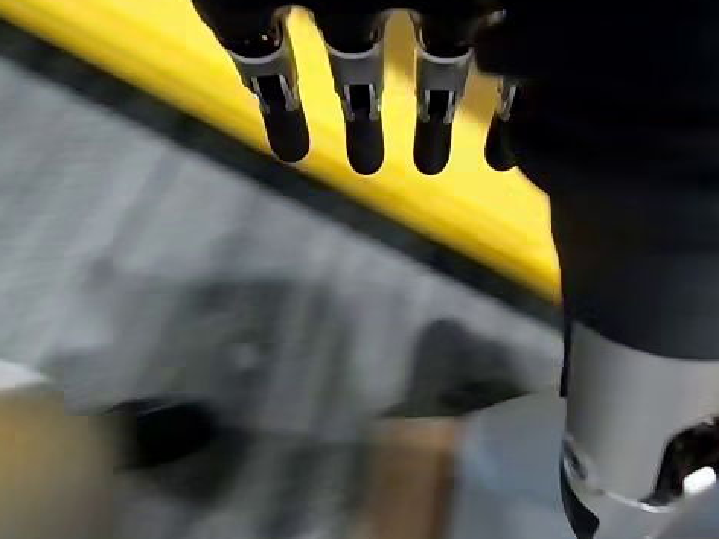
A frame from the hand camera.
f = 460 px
1. distance from camera to the spot at (675, 186)? Measure in millimetres.
The spot at (675, 186) appears at a camera distance of 50 mm.
2. Estimate the camera's range to the spot at (274, 40). Measure in millimetres.
From where the picture was taken, the spot at (274, 40) is about 127 mm away.
3. How much extra depth does the spot at (6, 137) have over the spot at (476, 41)? Measure in millimetres.
The range offset of the spot at (6, 137) beyond the spot at (476, 41) is 470 mm.
4. Less than 300 mm from the camera: is that where the spot at (389, 378) is?
No.
5. Is the separation between the spot at (654, 509) and the camera under 39 mm?
No.
6. depth of the spot at (319, 462)
Measure in millimetres.
From the lens, the spot at (319, 462) is about 518 mm away.
